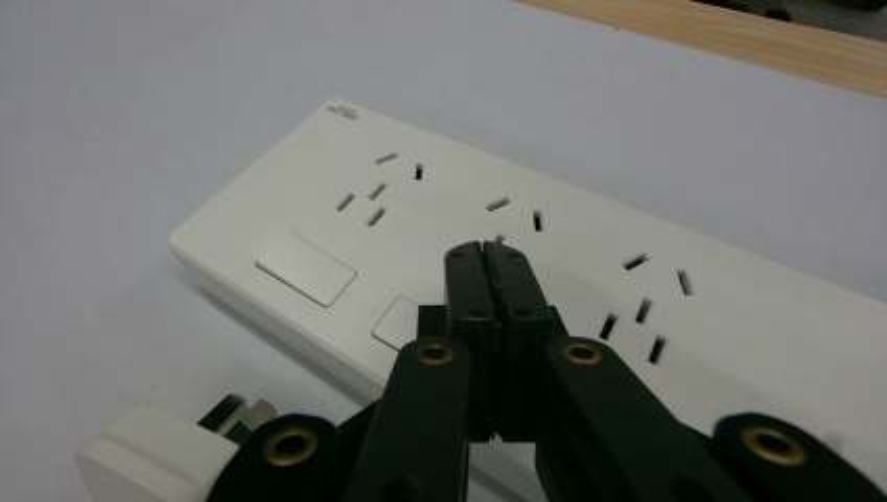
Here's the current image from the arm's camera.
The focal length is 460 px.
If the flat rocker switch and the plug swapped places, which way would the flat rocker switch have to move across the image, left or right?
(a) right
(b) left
b
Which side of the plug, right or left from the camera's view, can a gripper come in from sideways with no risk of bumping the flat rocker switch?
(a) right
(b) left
b
